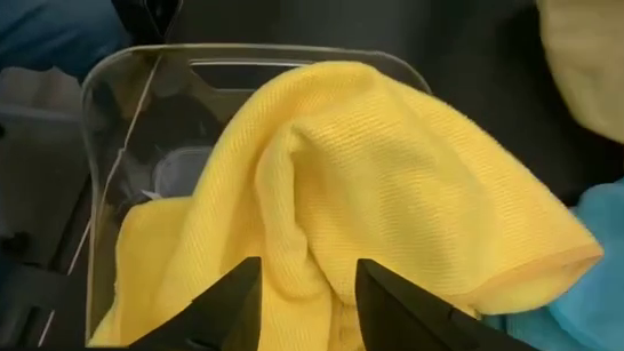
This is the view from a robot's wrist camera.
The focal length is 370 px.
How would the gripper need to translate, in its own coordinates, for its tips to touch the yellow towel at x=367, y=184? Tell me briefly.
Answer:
Estimate: 27mm to the right, 10mm up and 55mm forward.
